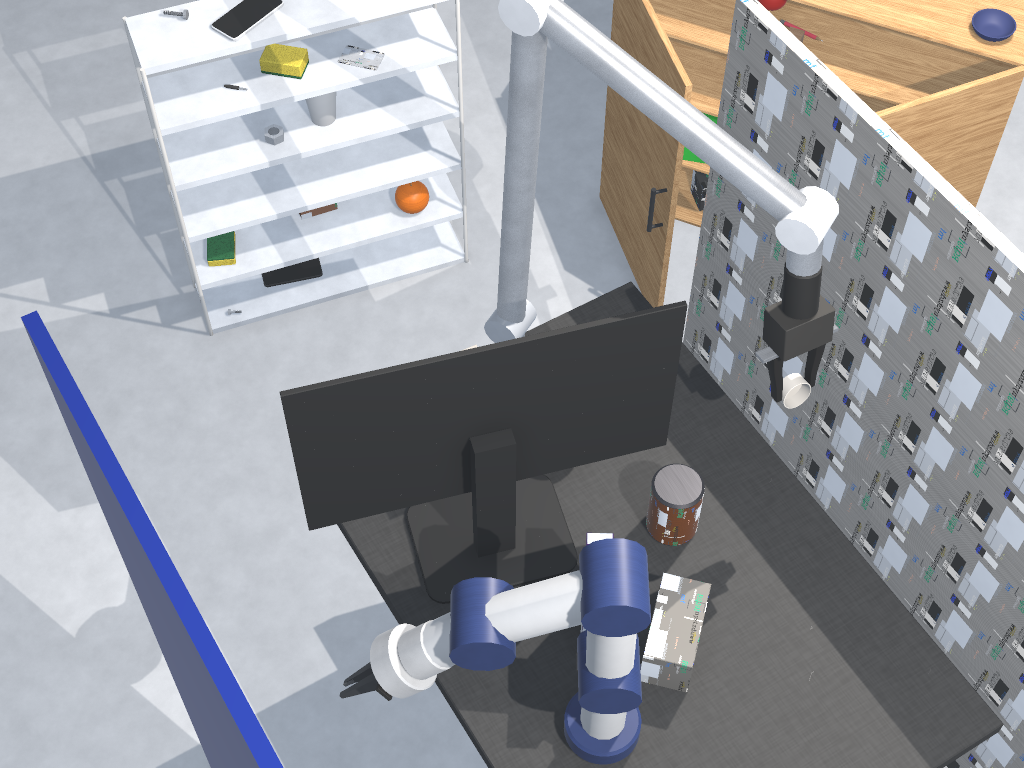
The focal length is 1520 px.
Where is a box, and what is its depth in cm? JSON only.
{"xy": [674, 632], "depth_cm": 200.7}
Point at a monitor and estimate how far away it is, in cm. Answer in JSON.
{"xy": [486, 441], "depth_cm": 194.1}
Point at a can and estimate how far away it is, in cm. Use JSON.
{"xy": [675, 504], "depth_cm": 208.5}
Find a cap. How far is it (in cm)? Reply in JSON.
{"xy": [795, 390], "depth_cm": 202.7}
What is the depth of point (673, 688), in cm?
204.1
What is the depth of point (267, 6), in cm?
297.0
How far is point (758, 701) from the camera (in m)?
2.034
